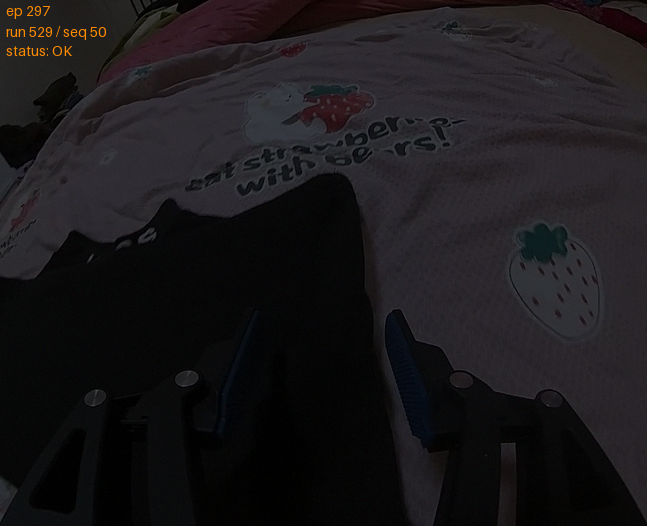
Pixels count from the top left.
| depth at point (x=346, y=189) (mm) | 198 |
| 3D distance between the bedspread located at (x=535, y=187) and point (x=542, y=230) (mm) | 35 |
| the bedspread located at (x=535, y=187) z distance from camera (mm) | 177 |
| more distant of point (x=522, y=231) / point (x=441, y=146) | point (x=441, y=146) |
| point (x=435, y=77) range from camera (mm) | 297 |
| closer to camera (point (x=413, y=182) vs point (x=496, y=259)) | point (x=496, y=259) |
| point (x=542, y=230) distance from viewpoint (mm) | 161 |
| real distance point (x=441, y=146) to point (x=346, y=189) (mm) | 89 |
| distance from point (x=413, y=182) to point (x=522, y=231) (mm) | 80 |
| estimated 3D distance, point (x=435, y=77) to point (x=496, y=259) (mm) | 246 |
